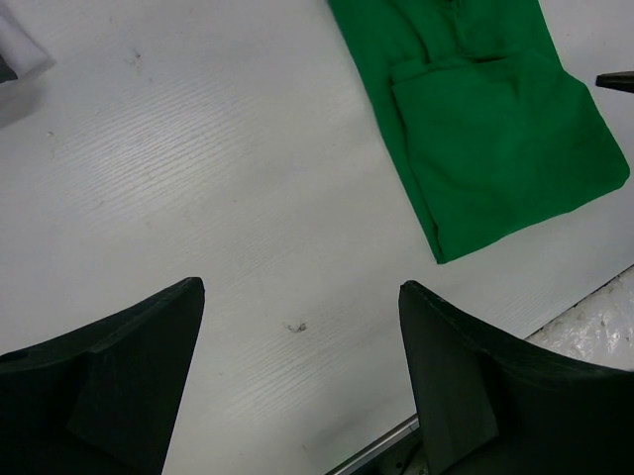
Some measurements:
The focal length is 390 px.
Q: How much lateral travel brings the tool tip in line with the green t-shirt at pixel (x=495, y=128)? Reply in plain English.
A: Should be 179 mm right.
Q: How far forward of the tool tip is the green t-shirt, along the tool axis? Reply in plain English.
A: Around 238 mm forward.
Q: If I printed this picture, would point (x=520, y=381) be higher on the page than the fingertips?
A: No.
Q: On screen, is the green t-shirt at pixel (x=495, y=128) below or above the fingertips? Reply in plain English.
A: In the picture, the green t-shirt at pixel (x=495, y=128) is above the fingertips.
